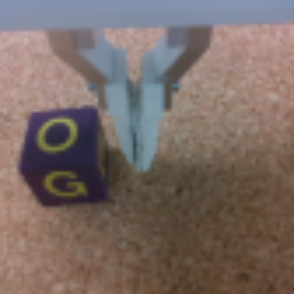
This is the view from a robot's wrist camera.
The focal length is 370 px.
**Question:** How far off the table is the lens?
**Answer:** 163mm

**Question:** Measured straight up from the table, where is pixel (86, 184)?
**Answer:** 17mm

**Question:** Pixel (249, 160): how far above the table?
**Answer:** 0mm

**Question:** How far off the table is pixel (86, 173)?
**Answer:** 25mm

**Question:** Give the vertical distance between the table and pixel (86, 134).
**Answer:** 34mm

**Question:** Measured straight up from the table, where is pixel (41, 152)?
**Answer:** 34mm

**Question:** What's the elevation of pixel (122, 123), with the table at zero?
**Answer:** 44mm

